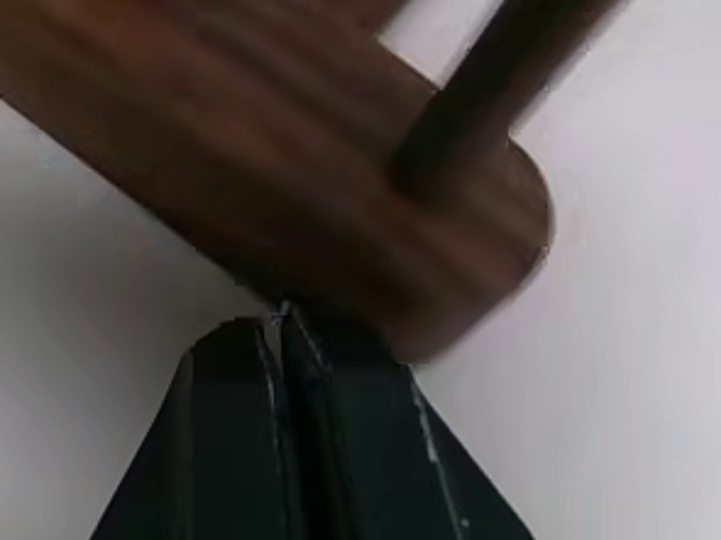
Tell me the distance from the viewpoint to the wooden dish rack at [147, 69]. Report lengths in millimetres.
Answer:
99 millimetres
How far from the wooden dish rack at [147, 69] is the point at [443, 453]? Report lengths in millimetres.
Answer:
52 millimetres
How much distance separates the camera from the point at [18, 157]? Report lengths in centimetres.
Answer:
10.5 centimetres
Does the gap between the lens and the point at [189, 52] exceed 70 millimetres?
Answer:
yes
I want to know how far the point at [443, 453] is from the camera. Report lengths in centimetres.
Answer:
7.2 centimetres
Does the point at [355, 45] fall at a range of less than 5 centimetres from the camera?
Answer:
no
